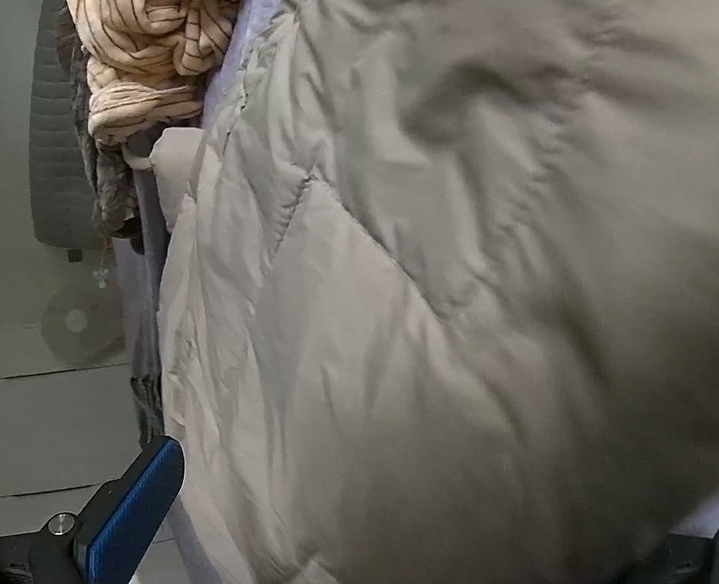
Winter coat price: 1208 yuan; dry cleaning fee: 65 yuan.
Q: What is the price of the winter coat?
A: The winter coat costs 1208 yuan.
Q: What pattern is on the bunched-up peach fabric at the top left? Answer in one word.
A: Stripes
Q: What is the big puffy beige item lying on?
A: It is lying on a lavender cloth.
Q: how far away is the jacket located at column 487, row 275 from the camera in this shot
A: about 0.062 m
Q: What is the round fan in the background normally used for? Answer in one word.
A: Cooling
